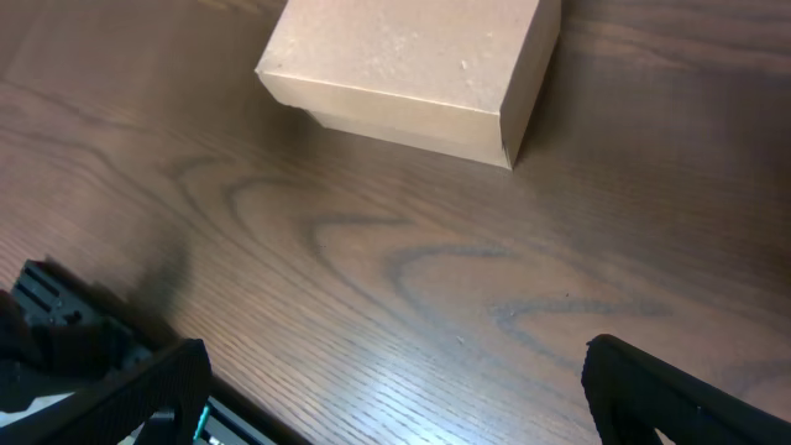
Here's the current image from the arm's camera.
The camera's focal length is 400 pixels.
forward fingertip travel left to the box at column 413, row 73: 7.9 in
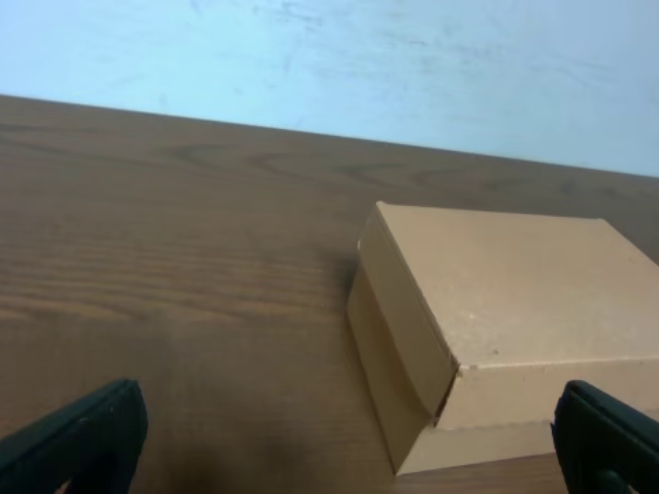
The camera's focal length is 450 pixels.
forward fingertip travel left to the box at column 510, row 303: 4.9 in
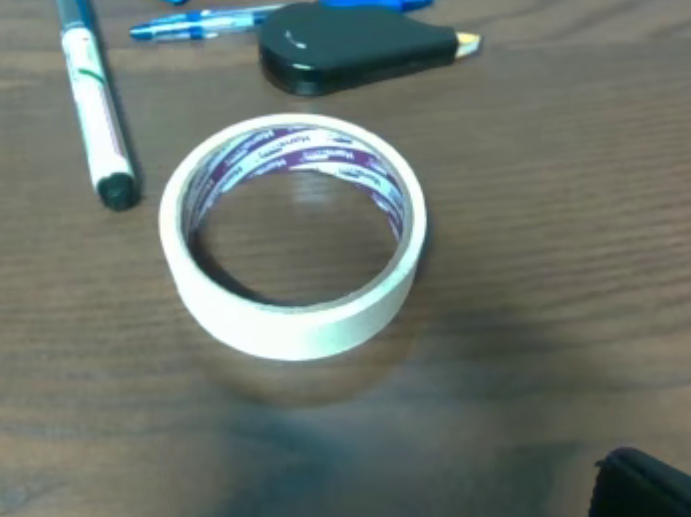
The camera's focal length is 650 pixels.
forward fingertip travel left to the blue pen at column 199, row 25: 9.9 in
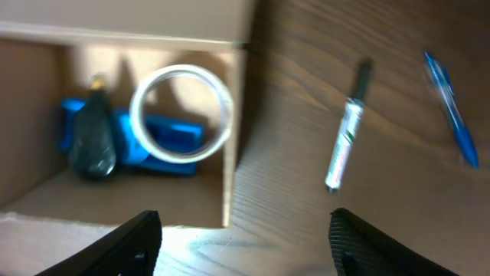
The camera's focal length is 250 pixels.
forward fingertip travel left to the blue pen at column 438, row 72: 7.2 in
